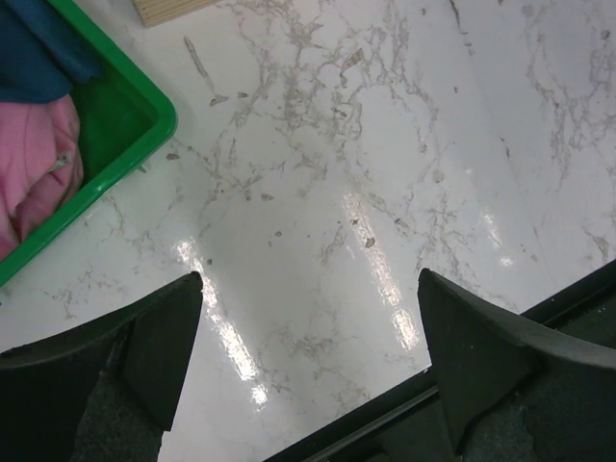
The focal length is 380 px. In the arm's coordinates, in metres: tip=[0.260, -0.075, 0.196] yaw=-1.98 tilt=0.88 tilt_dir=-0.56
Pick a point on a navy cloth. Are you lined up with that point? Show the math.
Navy cloth: pixel (45, 57)
Where the gripper would land if lowered straight down: (275, 250)
Error right in the picture ≈ -0.156 m
Error up in the picture ≈ 0.135 m
Picture right, in the arm's axes = (cos(yaw), sin(yaw)) = (cos(-1.98), sin(-1.98)) = (-0.398, -0.917)
Picture up, in the arm's axes = (-sin(yaw), cos(yaw)) = (0.917, -0.398)
Move = error right · picture right + error up · picture up = -0.156 · (-0.398, -0.917) + 0.135 · (0.917, -0.398) = (0.186, 0.089) m
New position = tip + move = (0.260, -0.075) + (0.186, 0.089) = (0.446, 0.014) m
Length of the move = √(0.186² + 0.089²) = 0.206 m
Lined up (within 0.02 m)? 0.206 ≥ 0.02, so no
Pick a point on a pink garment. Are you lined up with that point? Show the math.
Pink garment: pixel (39, 134)
Where the gripper would land if lowered straight down: (275, 250)
Error right in the picture ≈ -0.157 m
Error up in the picture ≈ 0.082 m
Picture right, in the arm's axes = (cos(yaw), sin(yaw)) = (cos(-1.98), sin(-1.98)) = (-0.398, -0.917)
Picture up, in the arm's axes = (-sin(yaw), cos(yaw)) = (0.917, -0.398)
Move = error right · picture right + error up · picture up = -0.157 · (-0.398, -0.917) + 0.082 · (0.917, -0.398) = (0.138, 0.111) m
New position = tip + move = (0.260, -0.075) + (0.138, 0.111) = (0.398, 0.036) m
Length of the move = √(0.138² + 0.111²) = 0.177 m
Lined up (within 0.02 m)? 0.177 ≥ 0.02, so no
